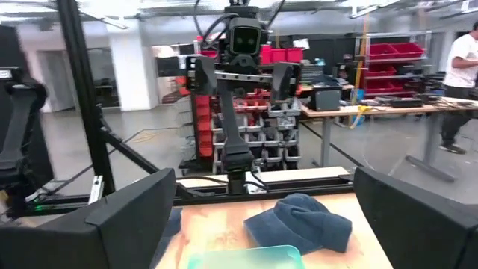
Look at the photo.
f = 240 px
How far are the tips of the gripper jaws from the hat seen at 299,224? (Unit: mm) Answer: 449 mm.
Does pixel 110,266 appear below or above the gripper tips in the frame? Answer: Below.
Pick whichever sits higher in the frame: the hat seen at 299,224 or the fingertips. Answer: The fingertips.
